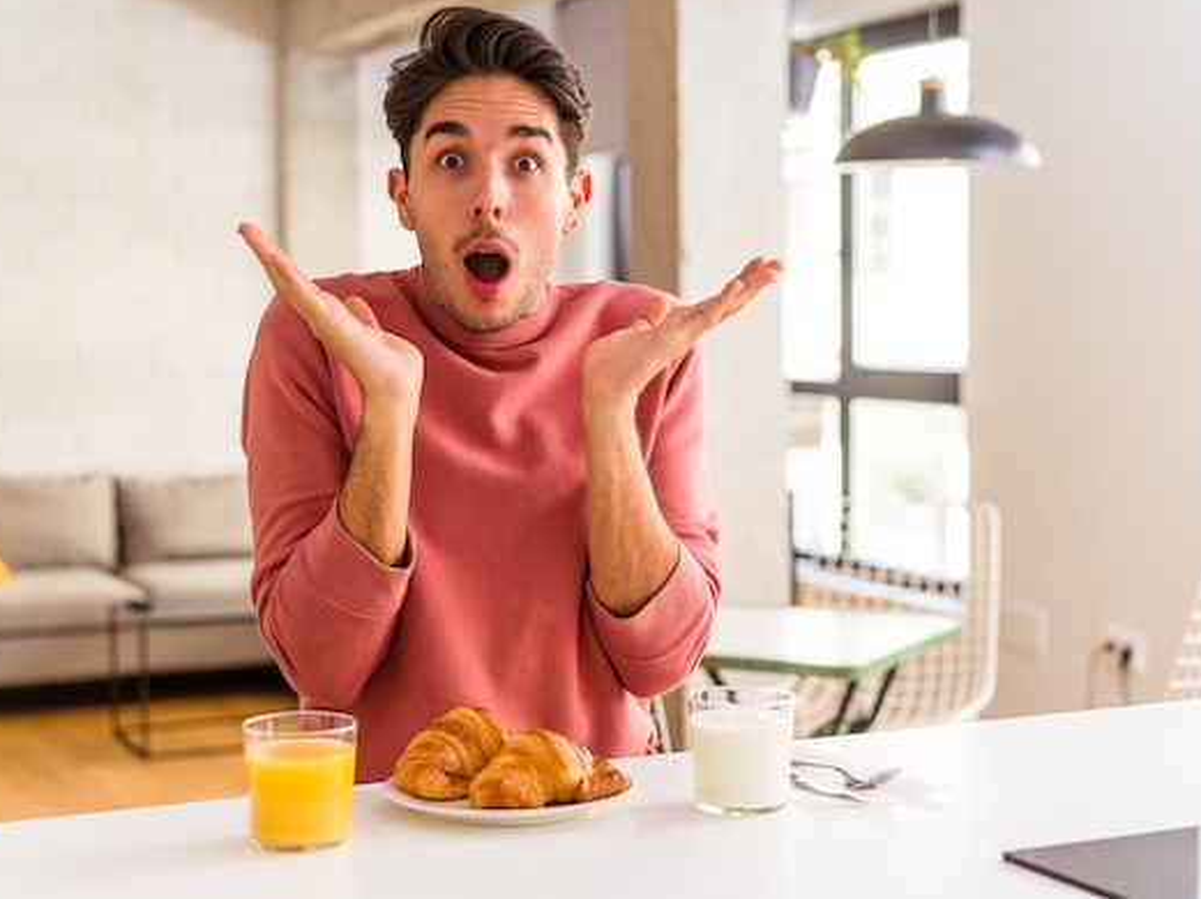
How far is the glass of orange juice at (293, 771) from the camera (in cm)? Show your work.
Edges: (300, 709), (299, 850)
Real size across the view ≈ 9.7 cm
Size in pixels = √((300 − 299)² + (850 − 709)²) = 141 px
Focal length ≈ 1890 px
Depth = focal length × real size / size in pixels = 1890 × 9.7 / 141 = 130.0 cm
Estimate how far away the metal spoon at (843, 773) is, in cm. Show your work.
Edges: (791, 763), (902, 772)
Real size across the view ≈ 8.8 cm
Size in pixels = √((902 − 791)² + (772 − 763)²) = 111 px
Depth = focal length × real size / size in pixels = 1890 × 8.8 / 111 = 149.8 cm
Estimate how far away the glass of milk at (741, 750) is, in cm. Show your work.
Edges: (741, 686), (741, 814)
Real size across the view ≈ 9.5 cm
Size in pixels = 814 − 686 = 128 px
Depth = focal length × real size / size in pixels = 1890 × 9.5 / 128 = 140.3 cm
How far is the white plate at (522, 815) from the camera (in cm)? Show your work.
Edges: (382, 793), (622, 798)
Real size across the view ≈ 17.1 cm
Size in pixels = √((622 − 382)² + (798 − 793)²) = 240 px
Depth = focal length × real size / size in pixels = 1890 × 17.1 / 240 = 134.7 cm
